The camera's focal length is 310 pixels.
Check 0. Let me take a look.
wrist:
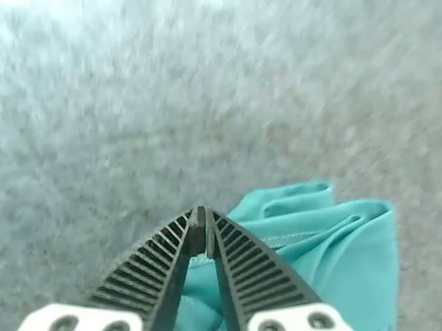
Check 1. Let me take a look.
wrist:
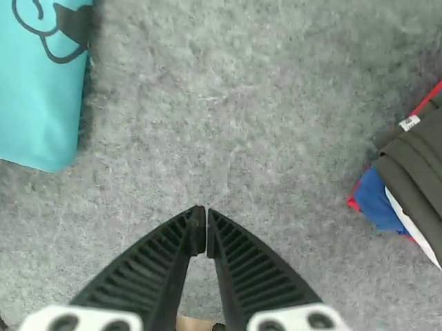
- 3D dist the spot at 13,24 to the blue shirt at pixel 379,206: 26.0 centimetres
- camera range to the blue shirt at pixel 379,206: 22.3 centimetres
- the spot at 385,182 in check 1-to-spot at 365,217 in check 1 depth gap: 7.2 centimetres
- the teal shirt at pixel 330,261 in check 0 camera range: 14.4 centimetres
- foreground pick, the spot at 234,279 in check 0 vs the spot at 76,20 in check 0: the spot at 234,279 in check 0
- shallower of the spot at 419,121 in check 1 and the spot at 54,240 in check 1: the spot at 419,121 in check 1
